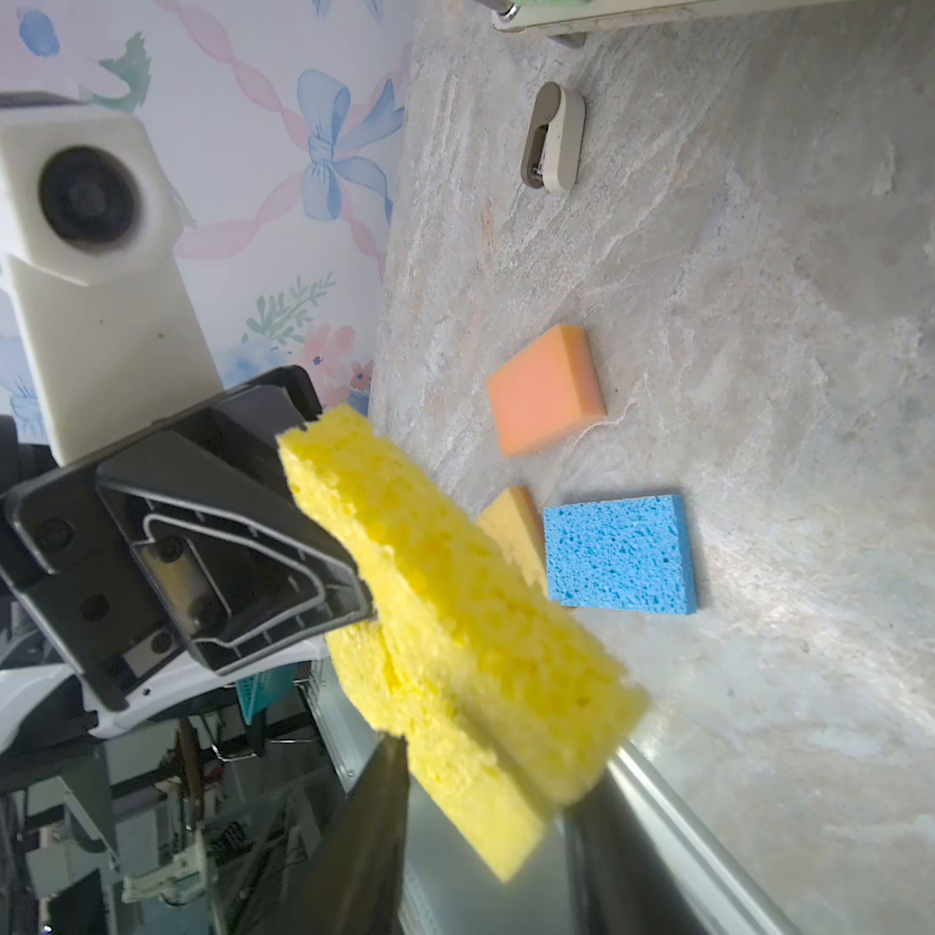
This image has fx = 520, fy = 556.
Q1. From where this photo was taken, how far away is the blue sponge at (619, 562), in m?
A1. 0.385m

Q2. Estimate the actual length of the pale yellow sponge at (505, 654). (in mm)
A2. 80mm

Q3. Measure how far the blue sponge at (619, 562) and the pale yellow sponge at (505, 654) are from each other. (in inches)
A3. 12.5in

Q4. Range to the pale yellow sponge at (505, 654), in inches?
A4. 3.4in

